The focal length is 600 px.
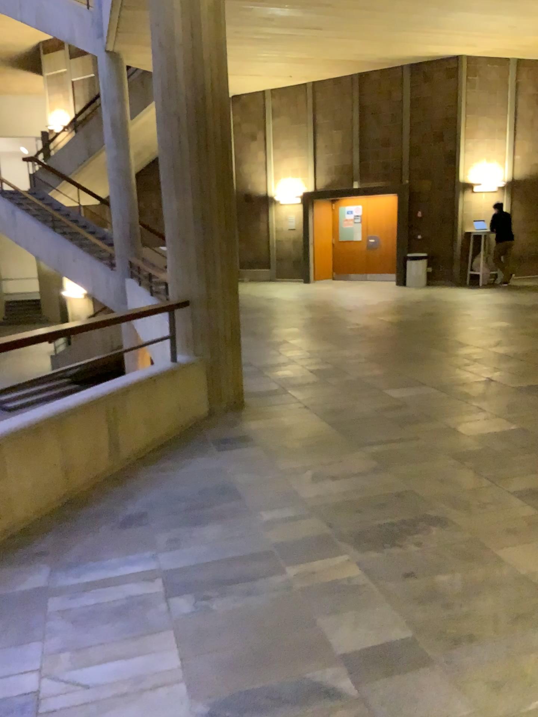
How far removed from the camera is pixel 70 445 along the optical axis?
3.26 metres

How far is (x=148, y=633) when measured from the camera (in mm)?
2127

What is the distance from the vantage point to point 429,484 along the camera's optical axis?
324 centimetres

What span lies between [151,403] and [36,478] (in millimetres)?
1074

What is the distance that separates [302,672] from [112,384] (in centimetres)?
225

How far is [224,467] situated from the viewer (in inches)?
140

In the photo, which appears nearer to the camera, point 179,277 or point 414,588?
point 414,588

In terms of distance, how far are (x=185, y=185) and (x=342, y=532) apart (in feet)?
8.79

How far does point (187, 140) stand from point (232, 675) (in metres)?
3.45

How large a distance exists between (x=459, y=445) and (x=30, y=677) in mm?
2753

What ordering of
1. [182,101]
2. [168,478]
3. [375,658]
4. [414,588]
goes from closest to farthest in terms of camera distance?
[375,658]
[414,588]
[168,478]
[182,101]

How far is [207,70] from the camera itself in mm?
4316

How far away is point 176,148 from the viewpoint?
4219mm

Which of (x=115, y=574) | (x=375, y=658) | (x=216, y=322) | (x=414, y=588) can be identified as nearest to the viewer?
(x=375, y=658)

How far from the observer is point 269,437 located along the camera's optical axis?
13.2 ft

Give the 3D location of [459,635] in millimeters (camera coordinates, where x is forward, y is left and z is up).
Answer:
(2066, -664, -988)

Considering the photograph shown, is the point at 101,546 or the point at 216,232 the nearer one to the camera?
the point at 101,546

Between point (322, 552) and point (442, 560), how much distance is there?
1.67ft

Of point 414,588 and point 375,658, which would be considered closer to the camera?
point 375,658

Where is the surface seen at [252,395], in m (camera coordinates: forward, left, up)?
(4.96, 0.13, -0.37)

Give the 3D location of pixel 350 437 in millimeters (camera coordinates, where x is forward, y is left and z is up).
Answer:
(3990, -551, -577)

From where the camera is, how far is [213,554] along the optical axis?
8.59 ft

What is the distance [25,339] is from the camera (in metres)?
3.04
